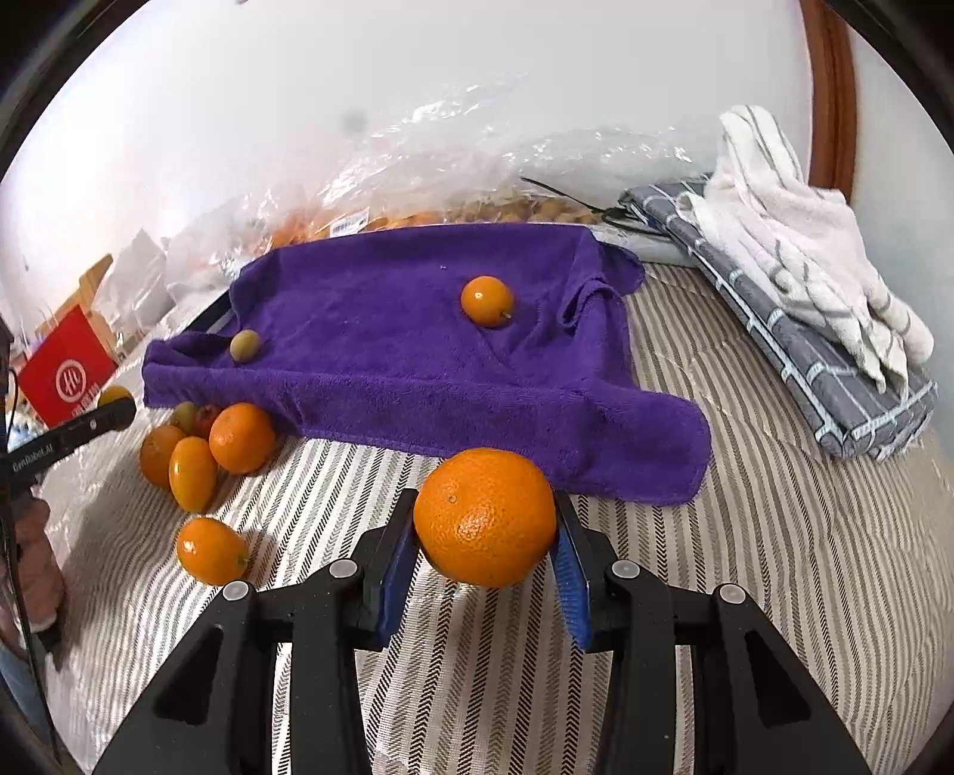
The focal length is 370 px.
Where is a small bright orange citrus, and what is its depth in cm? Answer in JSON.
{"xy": [488, 300], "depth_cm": 21.2}
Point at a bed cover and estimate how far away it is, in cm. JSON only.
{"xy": [746, 567], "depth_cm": 10.9}
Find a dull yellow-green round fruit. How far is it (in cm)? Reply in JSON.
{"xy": [245, 345], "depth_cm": 22.9}
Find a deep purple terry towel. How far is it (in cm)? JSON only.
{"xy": [418, 358], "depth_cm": 21.2}
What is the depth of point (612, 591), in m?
0.07
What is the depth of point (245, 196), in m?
0.38
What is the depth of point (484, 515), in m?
0.09
